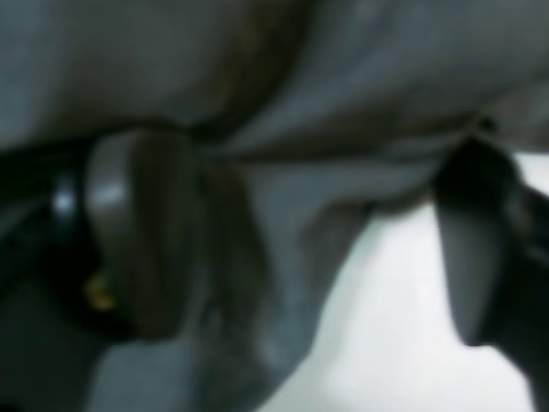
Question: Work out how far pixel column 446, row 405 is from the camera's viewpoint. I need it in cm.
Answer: 13.9

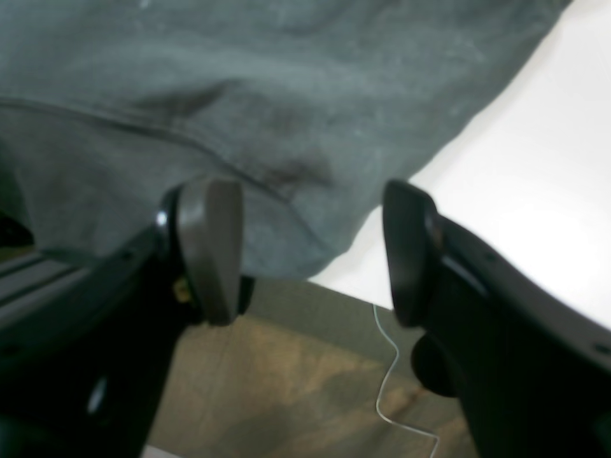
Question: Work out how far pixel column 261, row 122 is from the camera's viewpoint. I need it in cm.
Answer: 15.2

